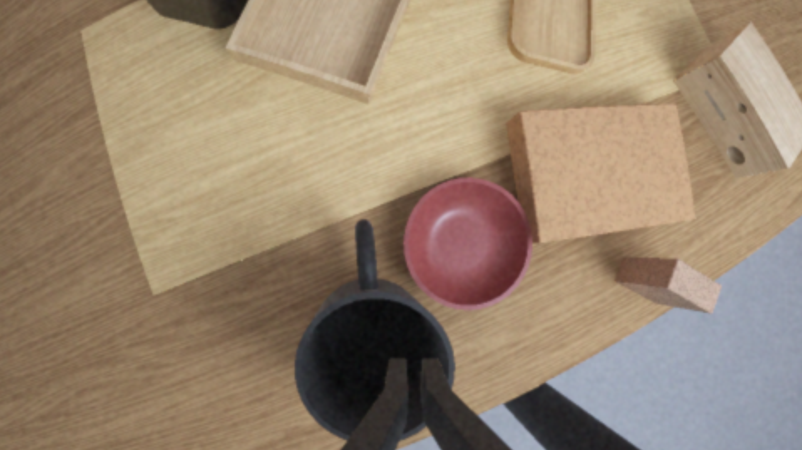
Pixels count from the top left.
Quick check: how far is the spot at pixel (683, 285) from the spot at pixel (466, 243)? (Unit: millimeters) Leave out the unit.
149

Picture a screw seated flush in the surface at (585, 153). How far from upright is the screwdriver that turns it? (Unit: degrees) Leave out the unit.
0

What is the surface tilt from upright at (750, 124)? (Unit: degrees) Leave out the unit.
0

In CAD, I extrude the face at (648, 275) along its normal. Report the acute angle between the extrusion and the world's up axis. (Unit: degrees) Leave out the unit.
90

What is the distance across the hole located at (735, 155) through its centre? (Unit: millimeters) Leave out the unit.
19

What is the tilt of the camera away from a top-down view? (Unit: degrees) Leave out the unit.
5

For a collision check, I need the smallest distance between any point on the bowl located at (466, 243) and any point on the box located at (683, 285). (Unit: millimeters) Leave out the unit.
79

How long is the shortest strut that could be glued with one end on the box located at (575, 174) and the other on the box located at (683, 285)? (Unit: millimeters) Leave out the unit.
21

